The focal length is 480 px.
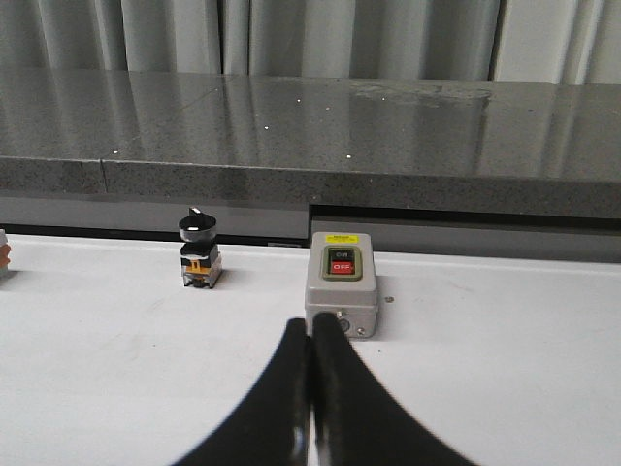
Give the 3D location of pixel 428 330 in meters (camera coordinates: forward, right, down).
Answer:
(0.411, 0.104, 0.093)

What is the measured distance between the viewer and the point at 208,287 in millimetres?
467

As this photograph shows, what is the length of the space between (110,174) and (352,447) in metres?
0.507

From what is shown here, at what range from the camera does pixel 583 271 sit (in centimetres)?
50.5

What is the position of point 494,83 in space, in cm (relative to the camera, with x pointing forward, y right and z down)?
(102.2, 39.7, -29.2)

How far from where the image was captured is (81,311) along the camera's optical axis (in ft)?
1.419

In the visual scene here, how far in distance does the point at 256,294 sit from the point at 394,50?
82.7cm

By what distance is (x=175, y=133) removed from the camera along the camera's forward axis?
0.618 m

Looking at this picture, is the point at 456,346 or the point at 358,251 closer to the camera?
the point at 456,346

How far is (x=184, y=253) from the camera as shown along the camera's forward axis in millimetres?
448

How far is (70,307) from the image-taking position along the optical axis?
0.437 m

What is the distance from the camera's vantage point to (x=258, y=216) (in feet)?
1.757

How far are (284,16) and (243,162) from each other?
670 millimetres

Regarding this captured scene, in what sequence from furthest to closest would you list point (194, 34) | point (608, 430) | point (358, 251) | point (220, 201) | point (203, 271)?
point (194, 34)
point (220, 201)
point (203, 271)
point (358, 251)
point (608, 430)

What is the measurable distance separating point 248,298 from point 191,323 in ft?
0.195

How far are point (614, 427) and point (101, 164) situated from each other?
505 mm

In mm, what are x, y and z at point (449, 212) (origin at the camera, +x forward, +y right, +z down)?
(516, 153, -10)

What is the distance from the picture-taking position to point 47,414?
12.87 inches

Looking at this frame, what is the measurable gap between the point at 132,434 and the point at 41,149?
370 mm

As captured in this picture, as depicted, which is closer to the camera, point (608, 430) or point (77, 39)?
point (608, 430)

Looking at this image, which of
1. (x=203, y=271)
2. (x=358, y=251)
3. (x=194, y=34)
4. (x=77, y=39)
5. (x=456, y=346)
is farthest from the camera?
(x=77, y=39)

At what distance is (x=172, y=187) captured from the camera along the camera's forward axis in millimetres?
515

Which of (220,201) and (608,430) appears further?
(220,201)
